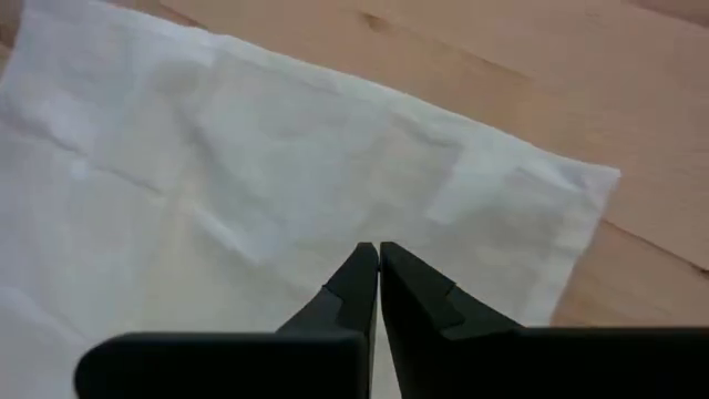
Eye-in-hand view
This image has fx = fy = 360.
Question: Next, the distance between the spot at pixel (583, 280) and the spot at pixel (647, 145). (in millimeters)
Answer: 67 mm

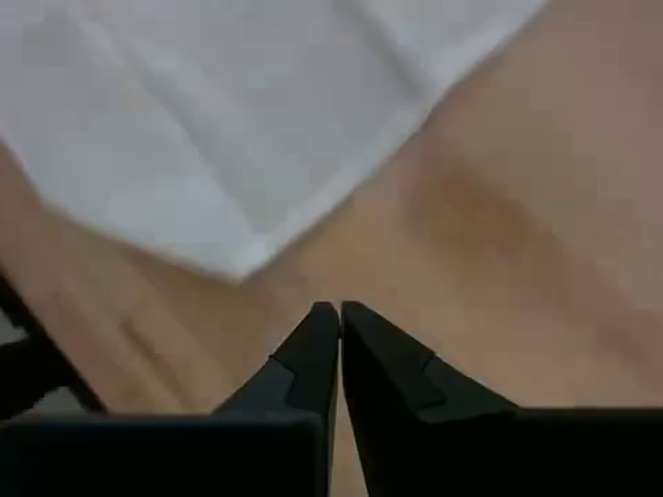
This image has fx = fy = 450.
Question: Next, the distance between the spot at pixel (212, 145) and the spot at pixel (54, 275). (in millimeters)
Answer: 168 mm

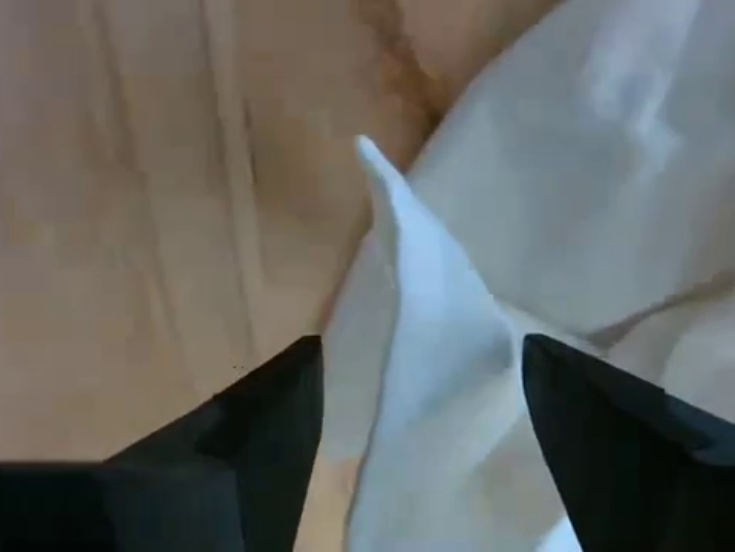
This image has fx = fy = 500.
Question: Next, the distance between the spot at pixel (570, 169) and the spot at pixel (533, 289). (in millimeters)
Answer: 36 mm

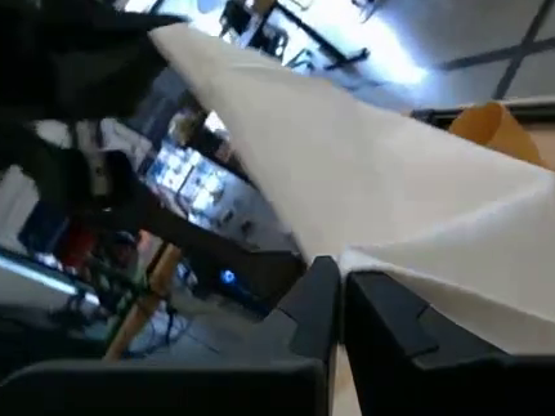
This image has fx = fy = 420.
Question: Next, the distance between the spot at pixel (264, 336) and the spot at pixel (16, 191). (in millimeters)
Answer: 3935 mm

